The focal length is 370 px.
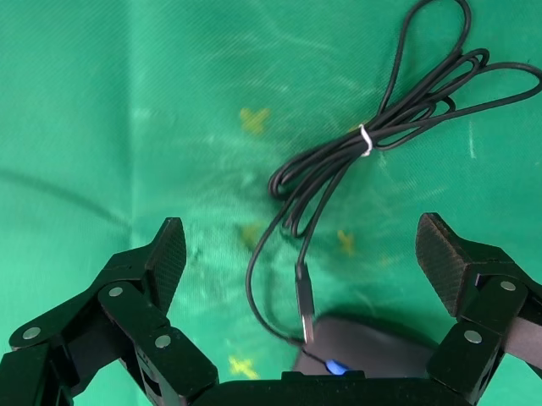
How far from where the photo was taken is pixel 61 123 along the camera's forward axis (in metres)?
0.158

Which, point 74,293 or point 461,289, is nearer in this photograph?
point 461,289

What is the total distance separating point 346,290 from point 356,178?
6.7 centimetres

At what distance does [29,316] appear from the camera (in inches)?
6.97

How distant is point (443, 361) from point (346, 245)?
132mm

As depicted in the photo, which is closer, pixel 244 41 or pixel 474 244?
pixel 474 244

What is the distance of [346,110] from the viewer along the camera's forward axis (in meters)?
0.184

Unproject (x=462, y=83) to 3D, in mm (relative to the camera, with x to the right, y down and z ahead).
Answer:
(97, -60, 184)

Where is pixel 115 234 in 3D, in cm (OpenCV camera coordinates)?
(-7.4, 1.5, 17.6)

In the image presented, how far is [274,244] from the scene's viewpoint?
194 mm

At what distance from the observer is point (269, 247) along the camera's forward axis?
193mm

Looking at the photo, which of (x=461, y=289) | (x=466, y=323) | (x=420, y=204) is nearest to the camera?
(x=466, y=323)

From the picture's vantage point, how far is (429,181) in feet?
0.678

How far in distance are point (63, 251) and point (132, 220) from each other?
0.114 ft

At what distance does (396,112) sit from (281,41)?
65 millimetres

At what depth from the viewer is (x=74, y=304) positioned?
9.7 cm

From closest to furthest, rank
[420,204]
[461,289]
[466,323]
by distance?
[466,323] → [461,289] → [420,204]

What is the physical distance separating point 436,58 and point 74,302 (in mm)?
191

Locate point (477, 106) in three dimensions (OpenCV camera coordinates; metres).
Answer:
(0.108, -0.051, 0.191)

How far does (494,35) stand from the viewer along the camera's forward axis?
191mm

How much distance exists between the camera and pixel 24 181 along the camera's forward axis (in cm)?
16.1

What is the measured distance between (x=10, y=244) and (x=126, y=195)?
0.182ft
